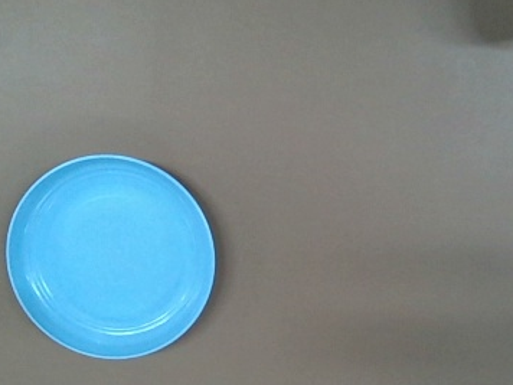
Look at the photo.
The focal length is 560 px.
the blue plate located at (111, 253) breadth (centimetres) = 20
